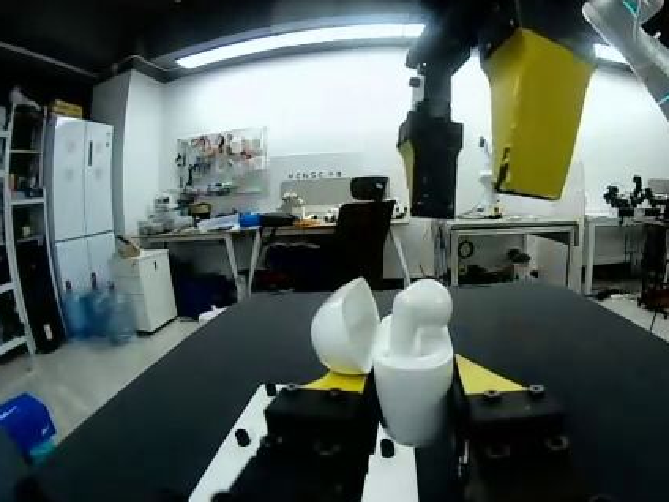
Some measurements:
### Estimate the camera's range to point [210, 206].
338.5 cm

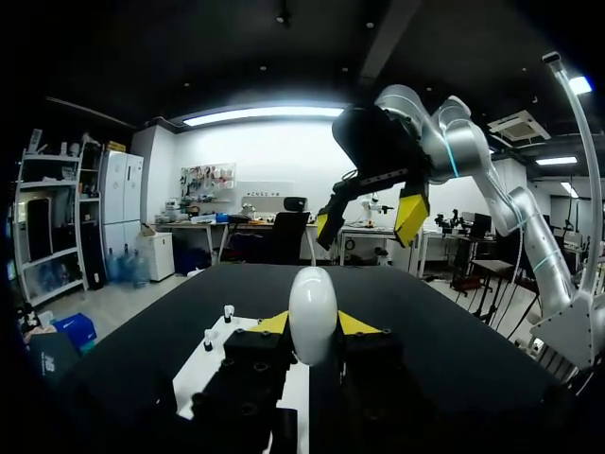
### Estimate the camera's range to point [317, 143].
298.1 cm

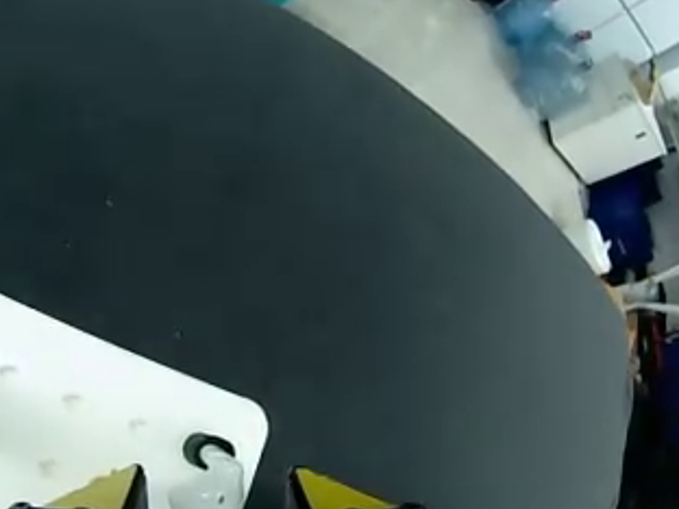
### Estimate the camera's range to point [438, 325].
20.9 cm

